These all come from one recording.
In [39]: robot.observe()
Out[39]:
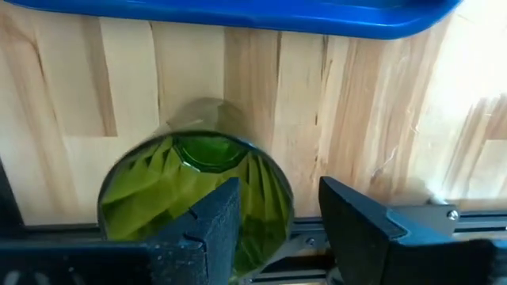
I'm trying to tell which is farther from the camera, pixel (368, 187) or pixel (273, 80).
pixel (368, 187)
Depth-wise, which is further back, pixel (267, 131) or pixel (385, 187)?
pixel (385, 187)
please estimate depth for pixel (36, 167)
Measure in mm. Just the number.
220
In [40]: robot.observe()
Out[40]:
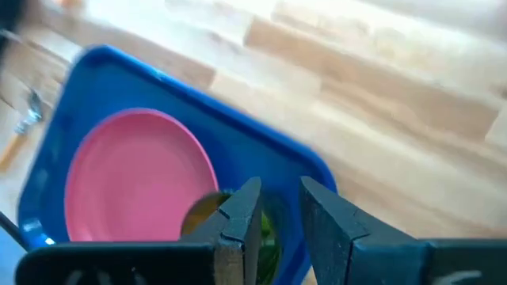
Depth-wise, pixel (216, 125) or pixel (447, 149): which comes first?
pixel (447, 149)
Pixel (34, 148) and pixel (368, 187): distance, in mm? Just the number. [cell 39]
306
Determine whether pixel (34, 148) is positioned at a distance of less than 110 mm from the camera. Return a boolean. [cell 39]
false
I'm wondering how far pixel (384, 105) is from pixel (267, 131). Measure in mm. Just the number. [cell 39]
107
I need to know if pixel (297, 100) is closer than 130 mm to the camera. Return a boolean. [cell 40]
false
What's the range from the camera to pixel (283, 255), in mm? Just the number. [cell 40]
307
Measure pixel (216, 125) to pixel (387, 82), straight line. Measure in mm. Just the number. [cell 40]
213
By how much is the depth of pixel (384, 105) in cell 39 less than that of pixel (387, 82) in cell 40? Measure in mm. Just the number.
50
